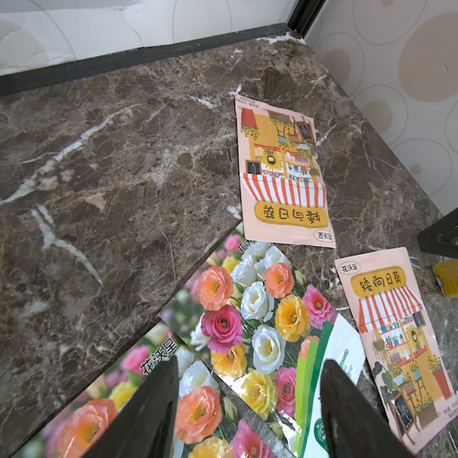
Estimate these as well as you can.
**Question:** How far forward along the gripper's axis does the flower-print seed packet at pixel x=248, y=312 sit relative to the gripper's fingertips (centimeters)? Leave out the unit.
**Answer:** 10.1

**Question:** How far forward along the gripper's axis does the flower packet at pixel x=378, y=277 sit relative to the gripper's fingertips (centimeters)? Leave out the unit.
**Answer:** 17.4

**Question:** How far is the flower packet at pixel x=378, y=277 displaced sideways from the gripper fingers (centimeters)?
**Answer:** right by 15.0

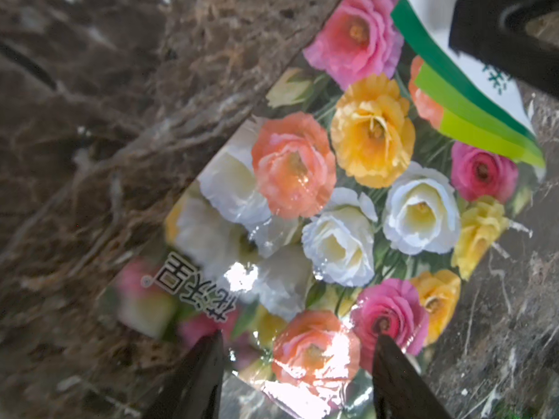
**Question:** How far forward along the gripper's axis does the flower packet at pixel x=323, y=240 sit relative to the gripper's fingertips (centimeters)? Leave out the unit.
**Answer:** 2.5

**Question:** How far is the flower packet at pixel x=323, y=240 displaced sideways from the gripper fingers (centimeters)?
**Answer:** right by 1.0

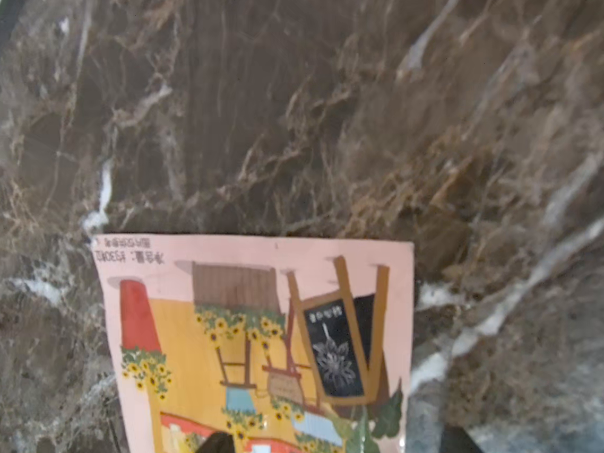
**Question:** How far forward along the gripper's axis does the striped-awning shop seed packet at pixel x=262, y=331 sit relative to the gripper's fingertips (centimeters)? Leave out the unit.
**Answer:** 2.7

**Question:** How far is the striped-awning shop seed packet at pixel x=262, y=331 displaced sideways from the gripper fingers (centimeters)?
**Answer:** left by 2.4

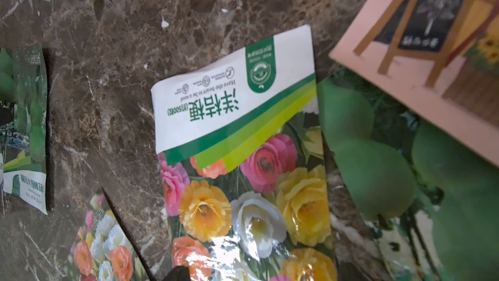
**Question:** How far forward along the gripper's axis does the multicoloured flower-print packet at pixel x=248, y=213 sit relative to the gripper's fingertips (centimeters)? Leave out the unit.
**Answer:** 2.9

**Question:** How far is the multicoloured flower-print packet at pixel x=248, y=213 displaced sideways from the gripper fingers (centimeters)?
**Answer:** left by 0.9

